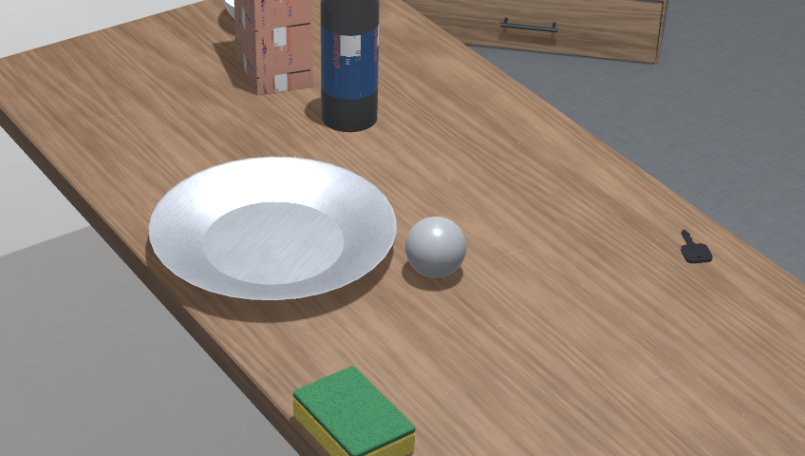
The distance from the camera to the plate at (x=272, y=228) is 1.6 metres.
The range from the camera to the key at (x=695, y=250) is 1.6 metres.
Seen from the camera, point (x=241, y=38) lies at a depth of 1.8 metres.
The ball at (x=436, y=247) has a depth from the camera of 1.5 metres.
Between point (x=146, y=332) and the sponge at (x=352, y=417), the one that lies farther from the camera is point (x=146, y=332).
Point (x=748, y=210) has a depth from the camera of 3.3 metres.
For point (x=354, y=423) versus point (x=280, y=199), closer to the camera is point (x=354, y=423).
